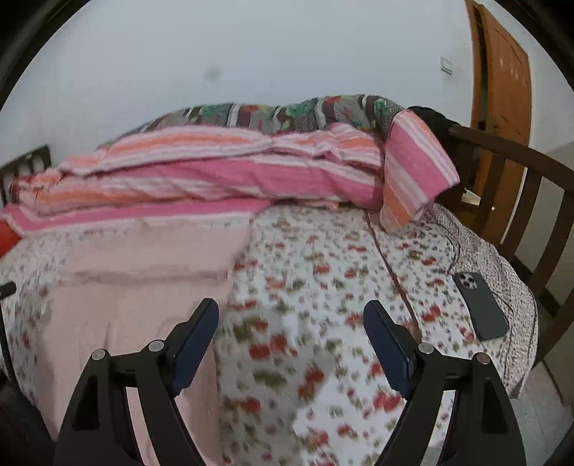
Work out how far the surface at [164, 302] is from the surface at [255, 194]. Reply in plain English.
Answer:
Somewhere around 35.4 cm.
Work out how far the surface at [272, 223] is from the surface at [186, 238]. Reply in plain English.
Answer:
Somewhere around 19.0 cm.
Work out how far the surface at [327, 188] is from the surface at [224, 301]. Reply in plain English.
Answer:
Somewhere around 38.5 cm.
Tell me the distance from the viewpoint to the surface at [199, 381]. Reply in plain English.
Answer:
The surface at [199, 381] sits about 17.9 cm away.
